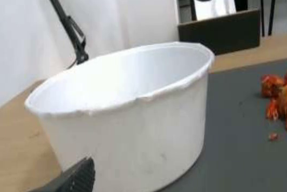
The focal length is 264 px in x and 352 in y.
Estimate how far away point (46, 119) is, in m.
0.260
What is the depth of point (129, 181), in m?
0.280
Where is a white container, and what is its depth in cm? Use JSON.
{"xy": [128, 116], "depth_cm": 24.7}
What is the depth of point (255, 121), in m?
0.407
